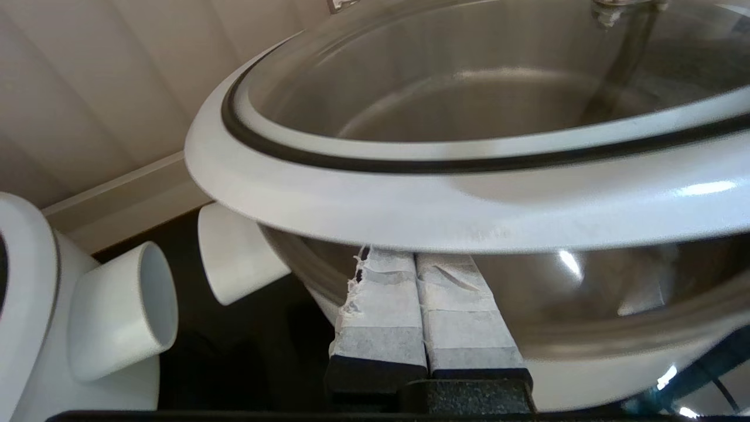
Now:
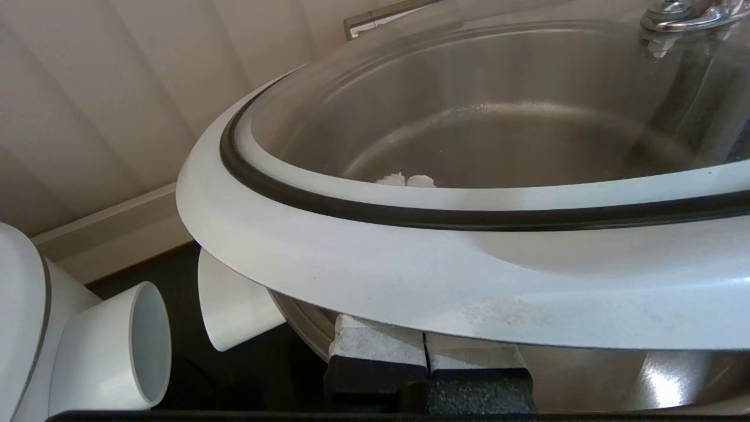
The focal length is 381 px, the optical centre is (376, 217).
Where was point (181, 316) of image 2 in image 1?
[181, 281]
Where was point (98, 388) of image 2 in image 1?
[111, 337]
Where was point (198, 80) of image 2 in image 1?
[187, 54]
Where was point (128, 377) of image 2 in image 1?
[140, 323]
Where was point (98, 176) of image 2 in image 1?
[92, 153]
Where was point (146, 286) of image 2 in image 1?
[150, 245]
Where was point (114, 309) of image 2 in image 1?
[121, 266]
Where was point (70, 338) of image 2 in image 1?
[82, 292]
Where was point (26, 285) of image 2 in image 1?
[37, 245]
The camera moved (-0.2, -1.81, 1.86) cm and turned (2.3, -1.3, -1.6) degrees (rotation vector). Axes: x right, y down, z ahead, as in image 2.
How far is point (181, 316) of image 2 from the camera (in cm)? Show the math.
Same point in image 1: (181, 281)
Lens distortion: small
Without the rotation = (181, 281) rotated by (-2.3, 1.3, 1.6) degrees = (189, 291)
Disparity in y = 291 − 316 = -25 px
Pixels from centre = 291 − 217 = 74 px
Depth = (focal length × move down − pixels from centre × move ahead) ÷ disparity = (381 × (-1.81) − 74 × 1.86) ÷ (-25) = (-689.61 − 137.64) ÷ (-25) = -827.25 ÷ (-25) = 33.1 cm
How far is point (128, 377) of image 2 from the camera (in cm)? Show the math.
Same point in image 1: (140, 323)
Lens distortion: small
Without the rotation = (140, 323) rotated by (-2.3, 1.3, 1.6) degrees = (146, 332)
Disparity in y = 332 − 377 = -45 px
Pixels from centre = 332 − 217 = 115 px
Depth = (focal length × move down − pixels from centre × move ahead) ÷ disparity = (381 × (-1.81) − 115 × 1.86) ÷ (-45) = (-689.61 − 213.9) ÷ (-45) = -903.51 ÷ (-45) = 20.1 cm
